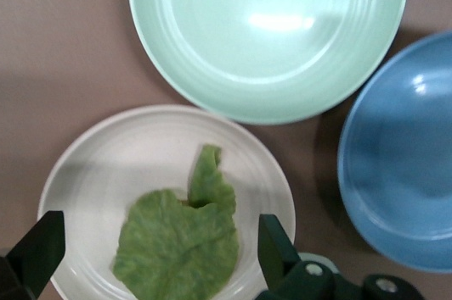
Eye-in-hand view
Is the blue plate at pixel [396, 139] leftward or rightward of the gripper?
Hmm, right.
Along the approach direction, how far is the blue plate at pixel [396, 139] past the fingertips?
Estimated 10.8 centimeters.
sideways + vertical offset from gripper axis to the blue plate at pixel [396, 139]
Go 18.6 centimeters right and 2.5 centimeters up.
